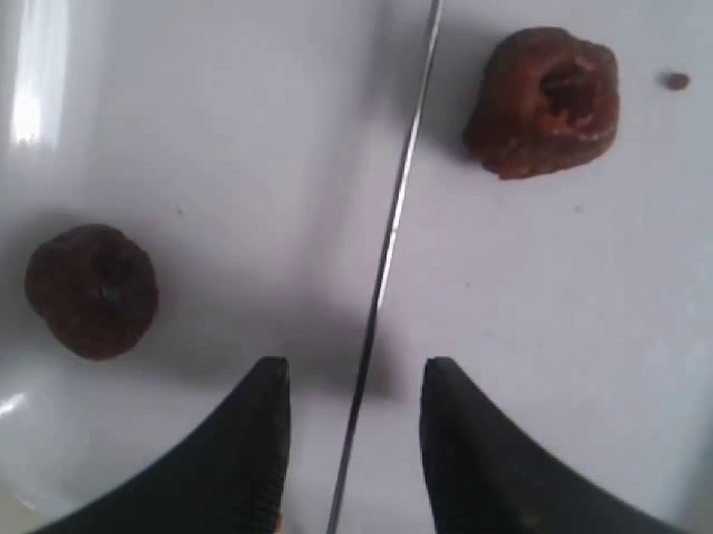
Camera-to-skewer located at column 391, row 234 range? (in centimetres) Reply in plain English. The camera's distance to the skewer located at column 391, row 234 comes out to 12.3 cm.
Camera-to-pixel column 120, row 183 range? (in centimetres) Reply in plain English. The camera's distance to pixel column 120, row 183 comes out to 12.5 cm.
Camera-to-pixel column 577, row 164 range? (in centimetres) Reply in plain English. The camera's distance to pixel column 577, row 164 comes out to 10.3 cm.
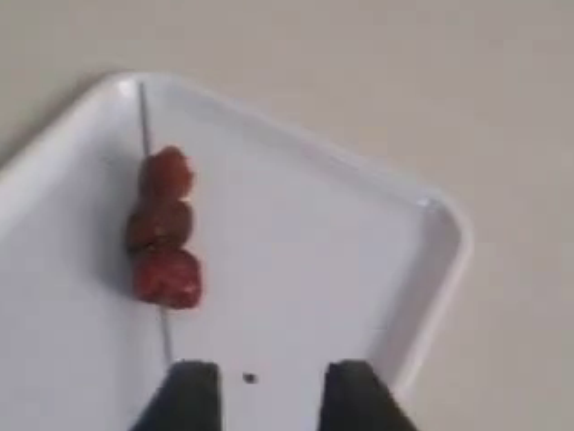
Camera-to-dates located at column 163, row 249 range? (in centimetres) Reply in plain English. The camera's distance to the dates located at column 163, row 249 comes out to 35.3 cm.
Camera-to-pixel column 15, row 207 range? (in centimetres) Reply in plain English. The camera's distance to pixel column 15, row 207 comes out to 37.9 cm.
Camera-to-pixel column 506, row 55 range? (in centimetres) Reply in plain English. The camera's distance to pixel column 506, row 55 comes out to 50.3 cm.
